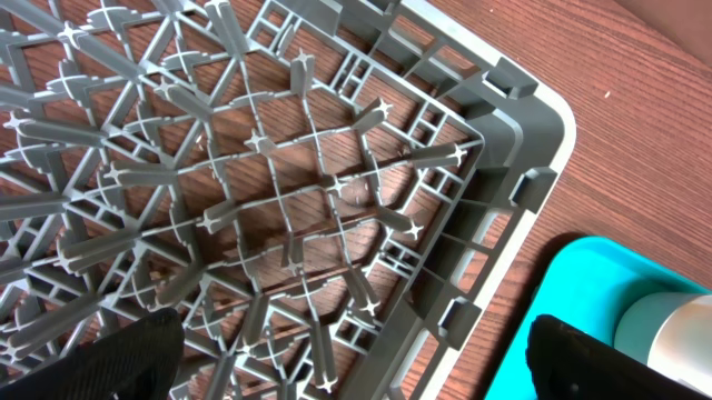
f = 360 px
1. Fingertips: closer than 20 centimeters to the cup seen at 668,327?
No.
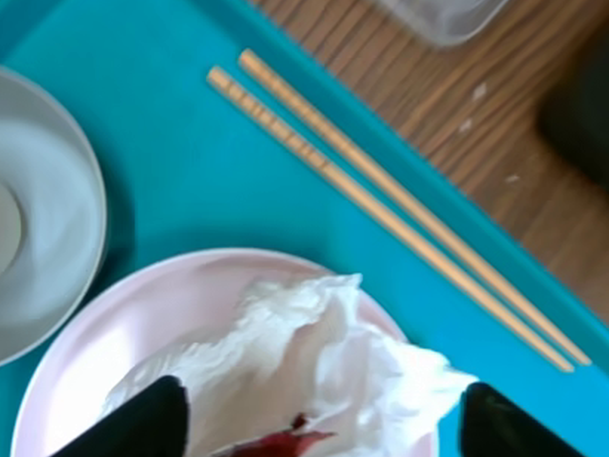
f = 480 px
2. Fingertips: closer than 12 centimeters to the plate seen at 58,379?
No.
